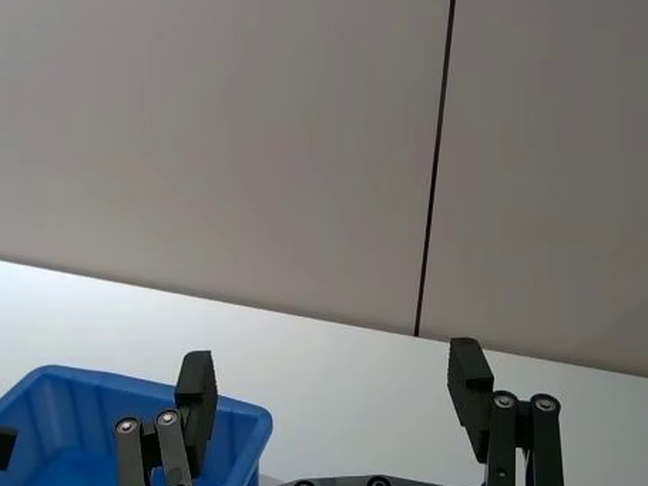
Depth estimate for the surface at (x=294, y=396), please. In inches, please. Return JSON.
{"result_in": 19.1}
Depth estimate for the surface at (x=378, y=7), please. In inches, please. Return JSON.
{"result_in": 18.0}
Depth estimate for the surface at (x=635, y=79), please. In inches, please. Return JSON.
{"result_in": 16.8}
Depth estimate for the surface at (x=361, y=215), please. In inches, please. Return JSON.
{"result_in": 21.3}
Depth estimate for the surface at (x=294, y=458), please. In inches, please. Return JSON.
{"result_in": 16.8}
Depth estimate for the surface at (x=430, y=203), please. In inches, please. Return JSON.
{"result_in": 20.4}
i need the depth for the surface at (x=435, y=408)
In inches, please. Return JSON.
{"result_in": 18.8}
